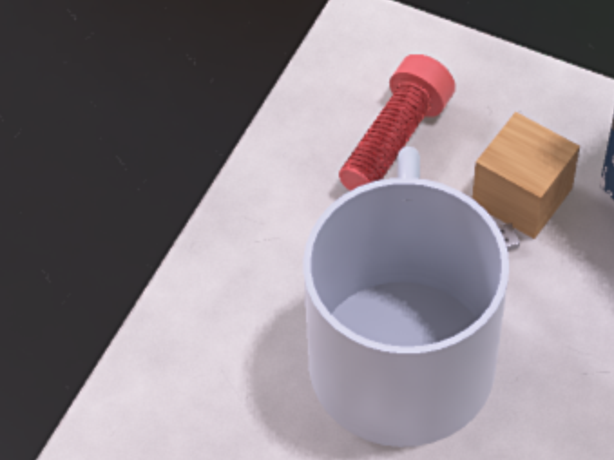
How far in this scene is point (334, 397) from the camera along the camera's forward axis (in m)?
0.734

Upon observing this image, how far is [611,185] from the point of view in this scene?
80.5cm

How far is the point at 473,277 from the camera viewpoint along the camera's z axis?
2.464ft

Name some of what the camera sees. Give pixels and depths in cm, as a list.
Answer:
- mug (404,294): 78.2 cm
- bolt (399,118): 81.3 cm

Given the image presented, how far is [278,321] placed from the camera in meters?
0.781

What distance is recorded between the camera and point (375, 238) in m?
0.751

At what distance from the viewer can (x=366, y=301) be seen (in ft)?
2.561

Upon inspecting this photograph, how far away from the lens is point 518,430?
0.747 meters

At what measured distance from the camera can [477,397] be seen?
735 mm
